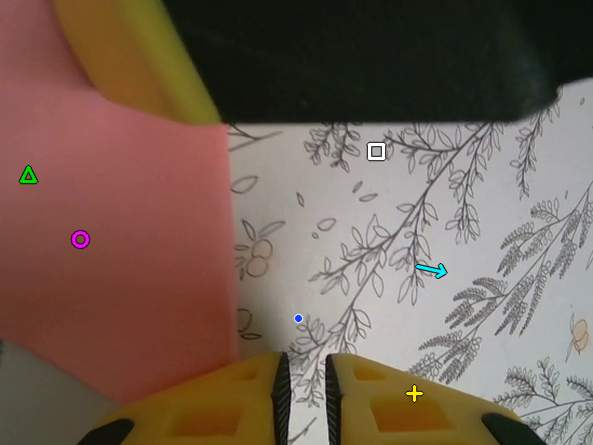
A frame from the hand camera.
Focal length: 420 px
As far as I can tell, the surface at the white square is 0.109m from the camera.
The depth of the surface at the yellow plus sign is 0.070m.
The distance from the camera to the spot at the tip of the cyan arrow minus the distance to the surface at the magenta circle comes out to 0.048m.
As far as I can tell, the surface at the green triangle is 0.072m from the camera.
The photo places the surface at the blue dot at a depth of 0.103m.
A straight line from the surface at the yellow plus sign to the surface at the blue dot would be 0.039m long.
